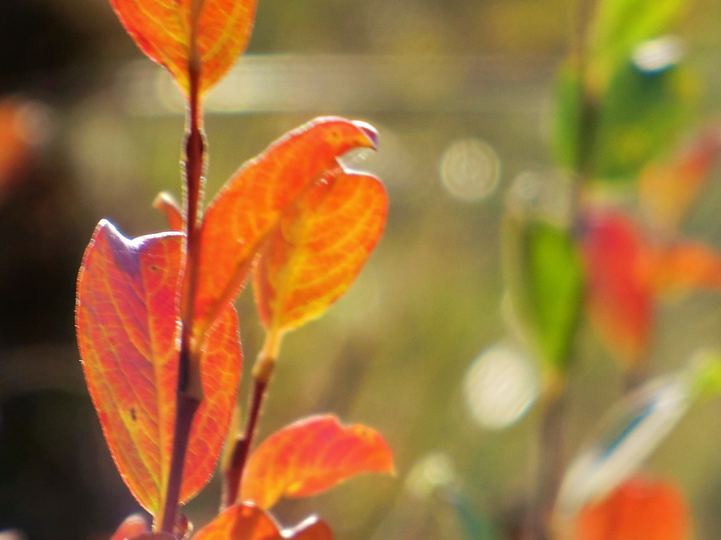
Depth estimate for the spot at pixel (141,254), please. Use cm.
14.7
The orange leaf at (150,361) — depth (cm)?
14.9
If you stretched a string from the spot at pixel (151,395) straight to the orange leaf at (150,361), how long would it be (cm)?
0.3
